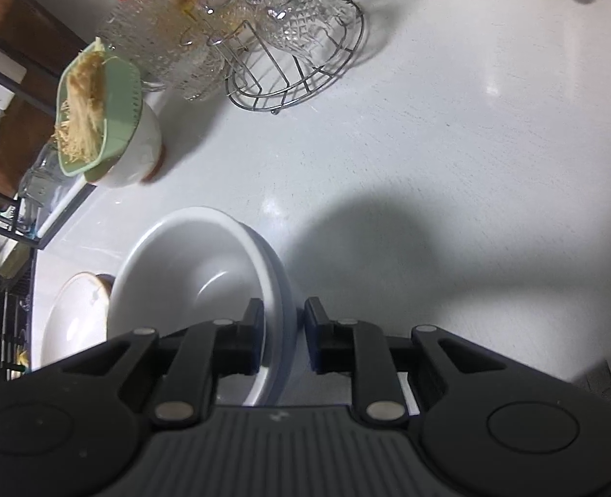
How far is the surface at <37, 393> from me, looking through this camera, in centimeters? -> Roughly 5.0cm from the viewpoint.
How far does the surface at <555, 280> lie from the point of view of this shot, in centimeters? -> I'd say 17.3cm.
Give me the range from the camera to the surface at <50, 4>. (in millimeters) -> I'd say 340mm.
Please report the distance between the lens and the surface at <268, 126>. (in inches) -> That's 12.8in.
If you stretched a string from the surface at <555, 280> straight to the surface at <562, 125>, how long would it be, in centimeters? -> The distance is about 10.6cm.
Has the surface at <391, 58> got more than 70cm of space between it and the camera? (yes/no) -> No
